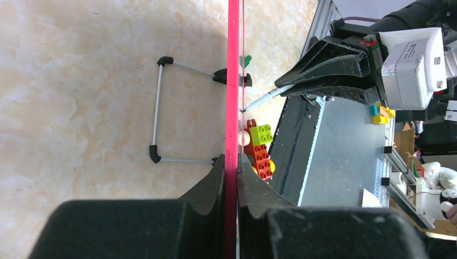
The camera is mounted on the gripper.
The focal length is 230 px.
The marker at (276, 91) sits 185 mm from the gripper's fingertips.
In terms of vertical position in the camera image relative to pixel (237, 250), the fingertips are further up.
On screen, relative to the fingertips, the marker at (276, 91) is higher.
